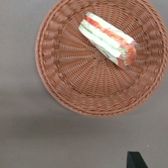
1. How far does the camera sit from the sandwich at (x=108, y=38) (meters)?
0.489
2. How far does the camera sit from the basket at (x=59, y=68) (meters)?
0.590
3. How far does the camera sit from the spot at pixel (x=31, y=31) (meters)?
0.584
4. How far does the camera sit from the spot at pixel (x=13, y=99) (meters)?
0.615
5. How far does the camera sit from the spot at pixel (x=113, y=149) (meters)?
0.651
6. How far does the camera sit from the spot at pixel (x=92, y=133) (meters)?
0.641
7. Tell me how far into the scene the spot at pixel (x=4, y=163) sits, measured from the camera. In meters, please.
0.648
